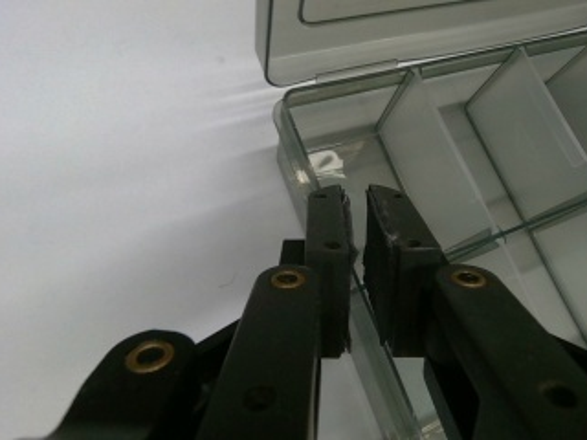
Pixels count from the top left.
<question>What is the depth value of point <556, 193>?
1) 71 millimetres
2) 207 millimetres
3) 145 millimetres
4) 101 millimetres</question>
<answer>3) 145 millimetres</answer>
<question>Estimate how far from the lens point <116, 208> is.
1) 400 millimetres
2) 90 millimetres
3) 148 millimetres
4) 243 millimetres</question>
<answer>3) 148 millimetres</answer>
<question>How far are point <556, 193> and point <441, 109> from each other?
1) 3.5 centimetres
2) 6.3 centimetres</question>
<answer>2) 6.3 centimetres</answer>
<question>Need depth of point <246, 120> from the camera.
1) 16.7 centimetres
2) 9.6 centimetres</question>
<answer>1) 16.7 centimetres</answer>
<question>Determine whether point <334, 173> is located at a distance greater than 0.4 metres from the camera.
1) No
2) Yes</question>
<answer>1) No</answer>
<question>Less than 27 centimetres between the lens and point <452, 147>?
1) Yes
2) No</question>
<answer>1) Yes</answer>
